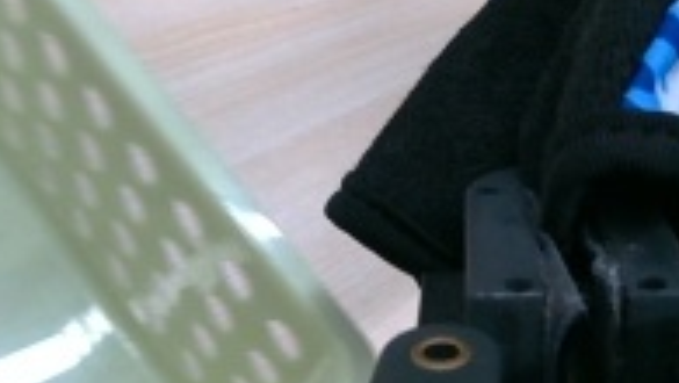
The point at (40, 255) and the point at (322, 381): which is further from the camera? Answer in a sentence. Checking the point at (40, 255) against the point at (322, 381), the farther from the camera turns out to be the point at (40, 255).
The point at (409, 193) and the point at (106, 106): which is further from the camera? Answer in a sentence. Checking the point at (409, 193) against the point at (106, 106), the farther from the camera turns out to be the point at (106, 106).
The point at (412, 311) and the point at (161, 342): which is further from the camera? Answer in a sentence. Checking the point at (412, 311) against the point at (161, 342), the farther from the camera turns out to be the point at (412, 311).
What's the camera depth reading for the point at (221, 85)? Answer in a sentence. Relative to the camera, the point at (221, 85) sits at a depth of 26.0 cm.
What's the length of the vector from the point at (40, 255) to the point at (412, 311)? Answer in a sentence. Between the point at (40, 255) and the point at (412, 311), the distance is 10.3 cm.
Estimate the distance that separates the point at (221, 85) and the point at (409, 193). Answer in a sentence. Going straight from the point at (221, 85) to the point at (409, 193) covers 16.6 cm.
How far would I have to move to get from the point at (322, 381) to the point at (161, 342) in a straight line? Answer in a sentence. From the point at (322, 381) to the point at (161, 342) it is 6.7 cm.
